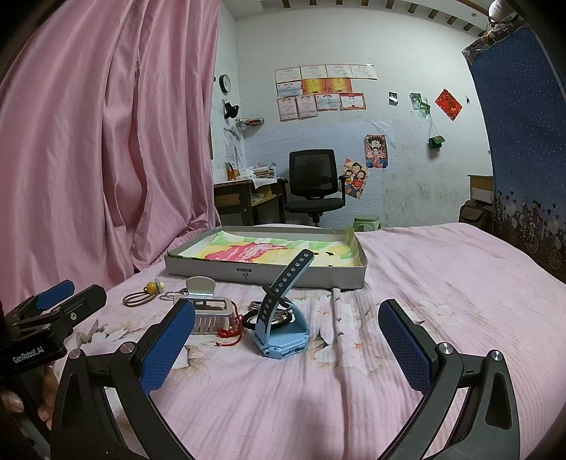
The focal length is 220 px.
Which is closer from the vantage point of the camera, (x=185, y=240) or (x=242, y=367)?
(x=242, y=367)

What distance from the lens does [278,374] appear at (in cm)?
15.2

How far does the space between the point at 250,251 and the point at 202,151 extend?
846 mm

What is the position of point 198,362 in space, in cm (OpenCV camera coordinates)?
(-7.5, 10.7, 15.3)

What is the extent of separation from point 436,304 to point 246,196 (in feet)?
3.56

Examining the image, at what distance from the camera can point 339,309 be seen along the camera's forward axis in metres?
0.24

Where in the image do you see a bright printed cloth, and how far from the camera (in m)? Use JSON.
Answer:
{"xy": [283, 255], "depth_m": 0.442}

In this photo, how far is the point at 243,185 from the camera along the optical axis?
1152 millimetres

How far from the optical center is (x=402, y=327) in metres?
0.08

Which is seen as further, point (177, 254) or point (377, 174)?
point (377, 174)

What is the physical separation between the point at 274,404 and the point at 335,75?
2622mm

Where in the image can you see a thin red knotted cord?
(230, 334)

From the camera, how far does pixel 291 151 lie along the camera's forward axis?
7.098 ft

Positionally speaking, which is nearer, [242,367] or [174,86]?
[242,367]

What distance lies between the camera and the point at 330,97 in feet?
6.35

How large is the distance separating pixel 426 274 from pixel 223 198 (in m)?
1.10

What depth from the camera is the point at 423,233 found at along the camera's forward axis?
0.54 metres

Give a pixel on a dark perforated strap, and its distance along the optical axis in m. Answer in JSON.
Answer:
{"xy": [269, 306], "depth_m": 0.184}

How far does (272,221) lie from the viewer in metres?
2.37

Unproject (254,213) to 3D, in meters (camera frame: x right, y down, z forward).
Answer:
(-0.337, -0.256, 2.308)

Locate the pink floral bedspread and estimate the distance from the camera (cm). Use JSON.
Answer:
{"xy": [442, 268], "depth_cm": 31.9}
